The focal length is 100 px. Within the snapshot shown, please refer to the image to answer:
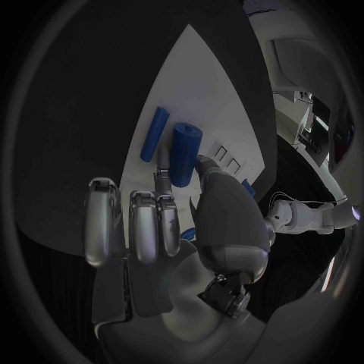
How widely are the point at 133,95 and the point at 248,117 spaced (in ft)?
0.611

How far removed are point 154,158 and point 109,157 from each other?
2.27 inches

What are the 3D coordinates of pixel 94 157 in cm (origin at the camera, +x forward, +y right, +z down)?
(9.7, -10.4, -2.4)

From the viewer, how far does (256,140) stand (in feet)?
0.627

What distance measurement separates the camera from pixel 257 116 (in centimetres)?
15.5

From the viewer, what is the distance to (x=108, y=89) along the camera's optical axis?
0.225ft

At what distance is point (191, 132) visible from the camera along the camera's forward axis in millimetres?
107

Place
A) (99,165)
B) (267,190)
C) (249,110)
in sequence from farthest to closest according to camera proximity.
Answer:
(267,190)
(249,110)
(99,165)

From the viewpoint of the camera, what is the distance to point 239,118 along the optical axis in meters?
0.142

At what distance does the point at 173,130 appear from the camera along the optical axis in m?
0.108

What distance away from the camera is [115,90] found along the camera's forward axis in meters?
0.072

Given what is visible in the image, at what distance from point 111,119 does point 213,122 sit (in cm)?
12.8

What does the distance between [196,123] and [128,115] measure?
0.081 m

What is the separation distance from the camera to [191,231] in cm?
31.2

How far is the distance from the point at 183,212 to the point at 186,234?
0.115 meters

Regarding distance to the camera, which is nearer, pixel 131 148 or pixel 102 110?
pixel 102 110

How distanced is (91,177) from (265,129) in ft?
1.168

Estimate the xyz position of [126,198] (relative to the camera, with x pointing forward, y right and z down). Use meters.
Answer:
(0.138, -0.079, 0.020)

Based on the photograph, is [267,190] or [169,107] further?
[267,190]

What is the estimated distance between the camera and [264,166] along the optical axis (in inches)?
11.44

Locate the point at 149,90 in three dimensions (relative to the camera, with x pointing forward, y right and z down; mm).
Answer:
(85, -30, -74)

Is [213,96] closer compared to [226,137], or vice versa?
[213,96]

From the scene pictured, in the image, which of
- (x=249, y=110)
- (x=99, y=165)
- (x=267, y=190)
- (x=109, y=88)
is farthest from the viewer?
(x=267, y=190)
